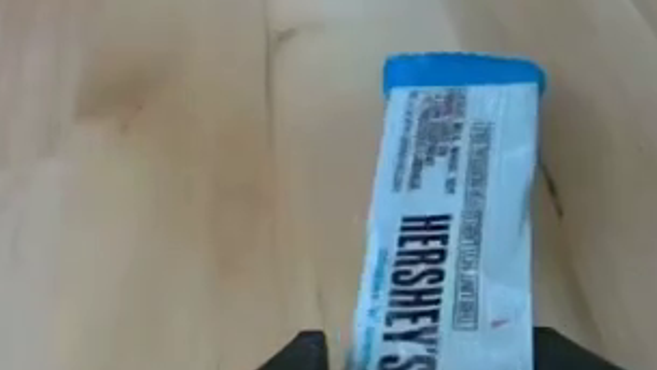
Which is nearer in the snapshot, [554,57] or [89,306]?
[89,306]

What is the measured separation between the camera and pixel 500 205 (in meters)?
0.110

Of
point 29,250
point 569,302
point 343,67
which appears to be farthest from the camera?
point 343,67

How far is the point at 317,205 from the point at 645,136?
6.6 centimetres

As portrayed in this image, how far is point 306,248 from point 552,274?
44mm

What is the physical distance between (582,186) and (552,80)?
0.099 feet

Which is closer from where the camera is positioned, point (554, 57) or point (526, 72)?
point (526, 72)

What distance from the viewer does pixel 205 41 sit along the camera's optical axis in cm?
17.3

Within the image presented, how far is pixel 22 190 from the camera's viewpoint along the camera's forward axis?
14.7 cm

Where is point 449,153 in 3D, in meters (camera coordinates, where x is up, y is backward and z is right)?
(0.005, -0.119, 0.021)

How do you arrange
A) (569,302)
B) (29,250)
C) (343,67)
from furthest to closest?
(343,67) > (29,250) > (569,302)

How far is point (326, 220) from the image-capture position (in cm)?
13.2

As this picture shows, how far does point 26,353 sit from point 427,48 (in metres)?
0.105

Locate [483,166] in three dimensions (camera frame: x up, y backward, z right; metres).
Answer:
(0.003, -0.116, 0.026)

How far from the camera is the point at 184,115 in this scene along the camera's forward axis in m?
0.157

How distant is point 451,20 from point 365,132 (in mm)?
41

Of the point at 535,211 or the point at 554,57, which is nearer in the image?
the point at 535,211

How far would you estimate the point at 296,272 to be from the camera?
125 mm

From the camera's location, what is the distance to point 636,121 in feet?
0.456

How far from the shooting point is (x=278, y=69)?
0.163 metres

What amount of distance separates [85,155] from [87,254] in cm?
2.7

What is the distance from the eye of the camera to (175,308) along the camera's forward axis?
0.403ft

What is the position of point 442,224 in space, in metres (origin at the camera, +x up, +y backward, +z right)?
(-0.006, -0.110, 0.018)
